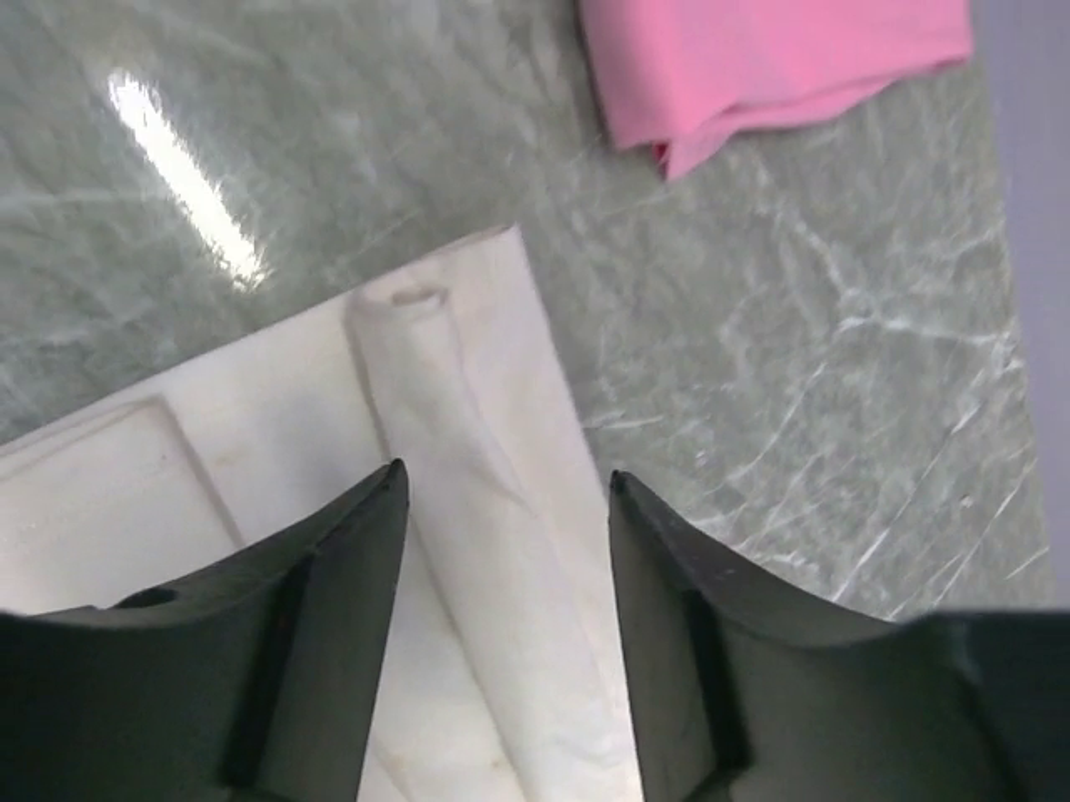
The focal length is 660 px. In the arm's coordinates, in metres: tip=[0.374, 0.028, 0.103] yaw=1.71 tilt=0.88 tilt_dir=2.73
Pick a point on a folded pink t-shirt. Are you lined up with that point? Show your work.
Folded pink t-shirt: pixel (769, 59)
Spot straight below the gripper: (379, 421)
Offset right in the picture ≈ 0.138 m
Offset up in the picture ≈ 0.129 m
Picture right, in the arm's axes = (cos(yaw), sin(yaw)) = (cos(1.71), sin(1.71)) = (-0.139, 0.990)
Picture up, in the arm's axes = (-sin(yaw), cos(yaw)) = (-0.990, -0.139)
Move = offset right × picture right + offset up × picture up = 0.138 × (-0.139, 0.990) + 0.129 × (-0.990, -0.139) = (-0.147, 0.119) m
New position = tip + move = (0.374, 0.028) + (-0.147, 0.119) = (0.227, 0.147) m
Distance to move = √((-0.147)² + 0.119²) = 0.189 m
Lined up (within 0.02 m)? 0.189 ≥ 0.02, so no
